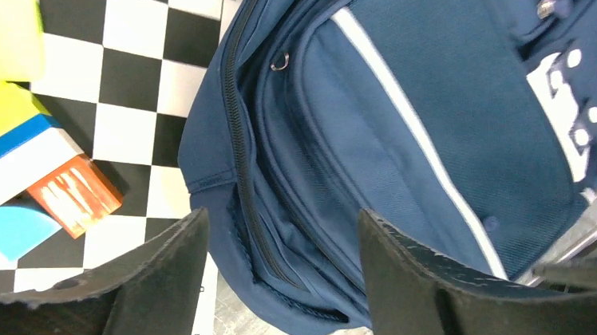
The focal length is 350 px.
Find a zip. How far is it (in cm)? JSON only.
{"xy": [239, 29], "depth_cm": 18.6}
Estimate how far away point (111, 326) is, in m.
0.07
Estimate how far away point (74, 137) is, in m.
0.22
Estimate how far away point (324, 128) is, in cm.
19.7
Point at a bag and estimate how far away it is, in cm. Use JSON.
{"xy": [410, 100], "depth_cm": 20.9}
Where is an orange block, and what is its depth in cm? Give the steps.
Position in the image: (79, 197)
Edge pixels: (54, 171), (99, 220)
Span in pixels = √((99 − 54)² + (220 − 171)²) = 67 px
True span ≈ 3.6 cm
Depth = focal length × true span / span in pixels = 350 × 3.6 / 67 = 18.8 cm
